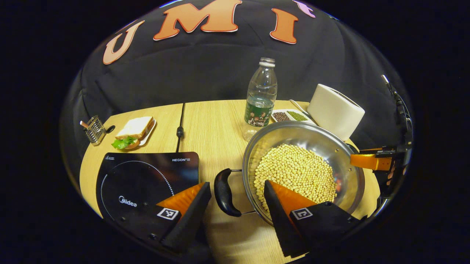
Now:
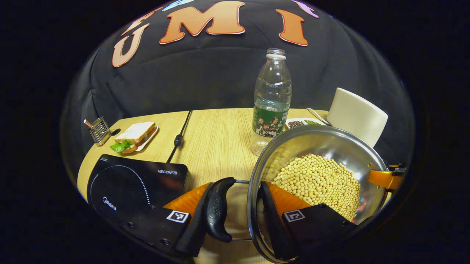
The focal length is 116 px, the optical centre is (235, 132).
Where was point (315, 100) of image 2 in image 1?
[298, 92]
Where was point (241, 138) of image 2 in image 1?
[233, 127]
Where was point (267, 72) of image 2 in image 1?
[259, 76]
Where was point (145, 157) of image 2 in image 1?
[150, 150]
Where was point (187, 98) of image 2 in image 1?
[179, 91]
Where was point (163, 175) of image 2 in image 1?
[177, 162]
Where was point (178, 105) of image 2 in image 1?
[170, 98]
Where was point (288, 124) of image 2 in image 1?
[273, 114]
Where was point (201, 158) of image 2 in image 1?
[202, 146]
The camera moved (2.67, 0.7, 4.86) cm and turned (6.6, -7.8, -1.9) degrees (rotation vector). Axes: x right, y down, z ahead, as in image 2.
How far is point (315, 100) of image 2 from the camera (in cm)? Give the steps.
Same point in image 1: (298, 92)
Lens distortion: too large to triangulate
Estimated depth ≈ 43.8 cm
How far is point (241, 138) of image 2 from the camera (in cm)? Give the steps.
Same point in image 1: (233, 127)
Lens distortion: small
With the camera's turn undone = (233, 127) rotated by (-6.6, 7.8, 1.9) degrees = (249, 141)
Disparity in x = 249 − 241 = 8 px, too small to triangulate
Estimated depth ≈ 28.7 cm
